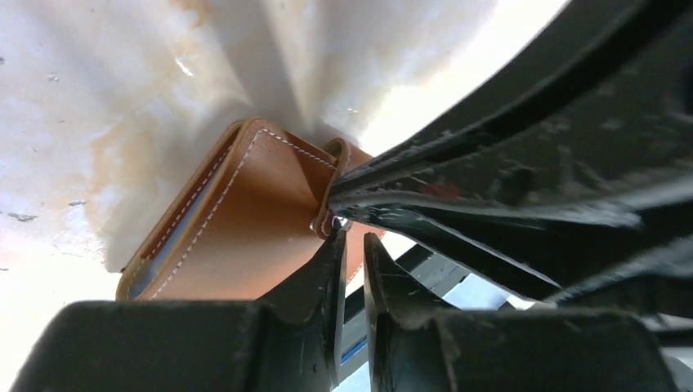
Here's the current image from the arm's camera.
Prompt: Which sits further from the lens, the spot at pixel <493, 55> or the spot at pixel <443, 331>?
Response: spot at pixel <493, 55>

Prompt: camera to the spot at pixel <666, 131> distance pls
Report lengths in metres.
Response: 0.043

Prompt: In this image, which is closer: the spot at pixel <137, 55> or the spot at pixel <255, 266>?
Response: spot at pixel <137, 55>

Prompt: What's the camera depth reading for the spot at pixel <426, 204> (metres)?
Response: 0.092

Prompt: How far from the camera would you say the spot at pixel <435, 213> is (metres)?
Response: 0.106

